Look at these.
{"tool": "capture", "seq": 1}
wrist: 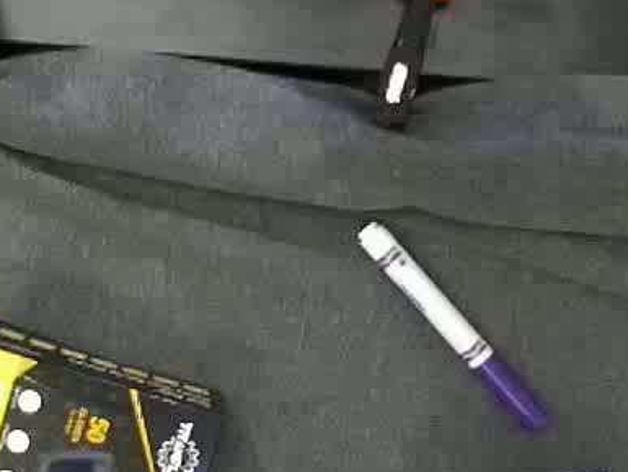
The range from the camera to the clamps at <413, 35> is 62.8 centimetres.
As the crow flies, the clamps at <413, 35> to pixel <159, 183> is 15.3 centimetres.
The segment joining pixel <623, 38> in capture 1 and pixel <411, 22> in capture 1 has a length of 11.7 centimetres.
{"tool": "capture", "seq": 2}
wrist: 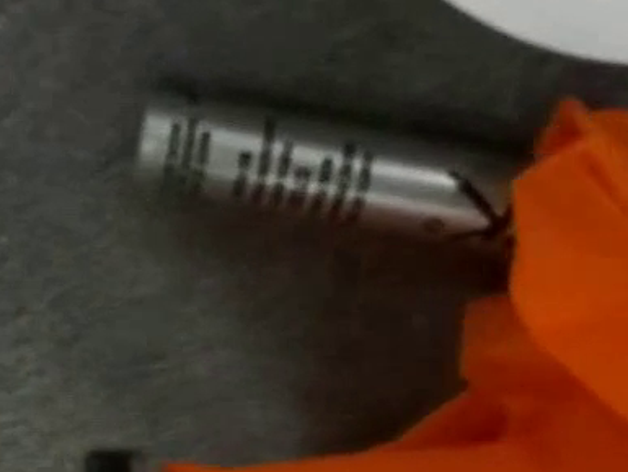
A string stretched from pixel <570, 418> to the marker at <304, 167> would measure 5.2 centimetres.
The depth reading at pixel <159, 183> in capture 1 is 65.0 centimetres.
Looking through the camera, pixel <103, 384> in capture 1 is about 60.2 centimetres away.
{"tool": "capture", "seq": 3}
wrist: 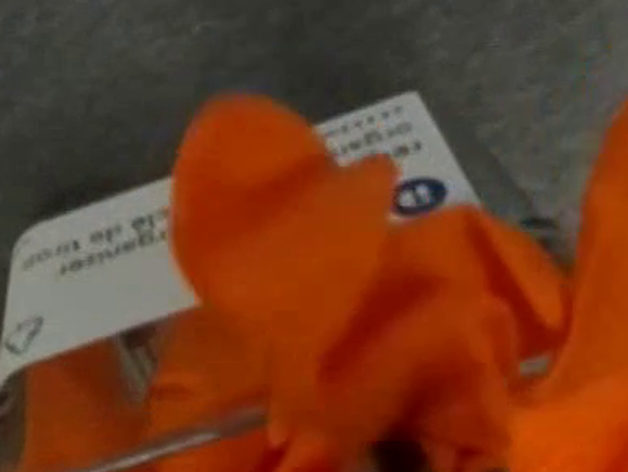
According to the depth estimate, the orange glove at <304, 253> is 15.5 centimetres from the camera.
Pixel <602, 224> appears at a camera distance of 15.2 centimetres.
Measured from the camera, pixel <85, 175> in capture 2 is 19.0 centimetres away.
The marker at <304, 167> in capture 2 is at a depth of 17.9 centimetres.
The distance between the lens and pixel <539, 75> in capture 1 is 63.6 centimetres.
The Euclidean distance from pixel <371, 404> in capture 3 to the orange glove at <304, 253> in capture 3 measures 2.1 centimetres.
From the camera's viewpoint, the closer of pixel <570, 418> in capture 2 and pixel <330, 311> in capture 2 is pixel <570, 418> in capture 2.
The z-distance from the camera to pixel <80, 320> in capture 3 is 18.7 centimetres.
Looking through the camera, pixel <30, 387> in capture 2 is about 21.3 centimetres away.
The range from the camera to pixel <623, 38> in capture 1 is 66.1 centimetres.
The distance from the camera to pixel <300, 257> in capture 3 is 15.5 centimetres.
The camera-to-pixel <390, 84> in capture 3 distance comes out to 22.5 centimetres.
